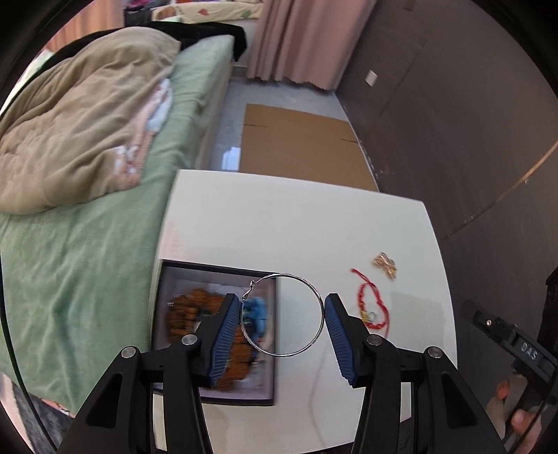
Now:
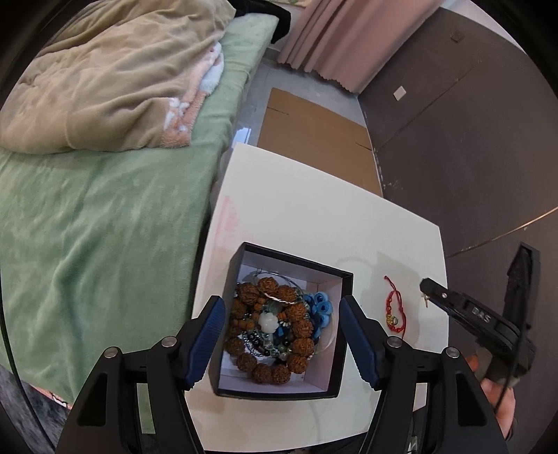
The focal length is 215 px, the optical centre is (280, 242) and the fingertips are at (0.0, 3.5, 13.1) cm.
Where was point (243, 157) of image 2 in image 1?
[188, 183]
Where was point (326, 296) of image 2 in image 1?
[261, 300]
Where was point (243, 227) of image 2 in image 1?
[186, 246]
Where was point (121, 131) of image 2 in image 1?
[85, 185]
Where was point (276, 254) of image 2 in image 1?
[202, 266]
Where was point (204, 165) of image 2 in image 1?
[154, 198]
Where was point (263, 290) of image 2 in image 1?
[193, 300]
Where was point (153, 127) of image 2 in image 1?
[108, 175]
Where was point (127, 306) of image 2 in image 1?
[103, 325]
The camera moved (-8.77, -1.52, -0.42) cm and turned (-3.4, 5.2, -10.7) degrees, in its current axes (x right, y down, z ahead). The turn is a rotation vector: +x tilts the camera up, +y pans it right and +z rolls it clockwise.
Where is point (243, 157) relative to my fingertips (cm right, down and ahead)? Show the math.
Same point in image 1: (188, 183)
Lens distortion: too large to triangulate
Estimated depth ≈ 25.1 cm
Right of the camera ≈ -4.7 cm
Down from the camera ≈ -10.7 cm
Offset = (right, down, depth) - fingertips = (-4.7, -10.7, 25.1) - (0.0, 3.5, 13.1) = (-4.7, -14.2, 12.0) cm
Between the fingers? no
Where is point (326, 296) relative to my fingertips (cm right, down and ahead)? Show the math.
Same point in image 1: (261, 300)
Lens distortion: small
Corrected for the turn = (261, 300) rotated by (3.4, -5.2, 10.7) degrees = (232, 281)
Parallax in x = 232 - 326 = -94 px
Pixels from centre = 232 - 280 = -48 px
Depth = (focal length · move right - pixels from centre · move ahead) / parallax = (215 · (-8.77) - (-48) · (-0.42)) / (-94) = (-1885.55 - 20.16) / (-94) = -1905.71 / (-94) = 20.3 cm
Right of the camera = (x - centre x) · depth / focal length = (326 - 280) · 20.3 / 215 = 4.3 cm
Down from the camera = (y - centre y) · depth / focal length = (296 - 242) · 20.3 / 215 = 5.1 cm
Offset = (right, down, depth) - fingertips = (4.3, 5.1, 20.3) - (0.0, 3.5, 13.1) = (4.3, 1.6, 7.2) cm
Between the fingers? no
